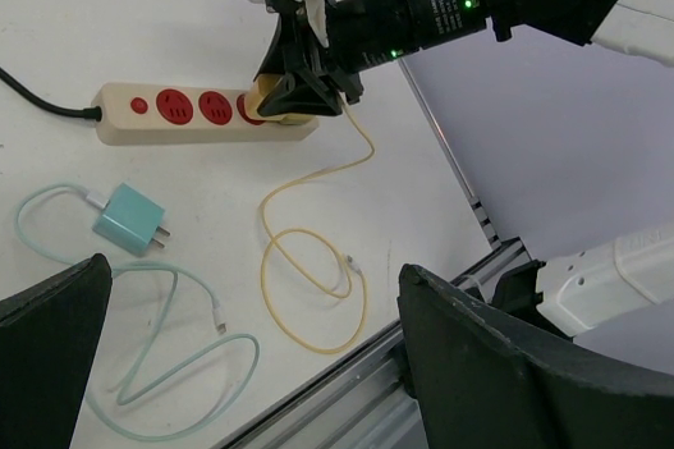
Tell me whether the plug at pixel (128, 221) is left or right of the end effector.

Left

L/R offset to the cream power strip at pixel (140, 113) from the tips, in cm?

11.4 centimeters to the left

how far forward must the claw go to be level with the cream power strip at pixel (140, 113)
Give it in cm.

26.1 centimeters

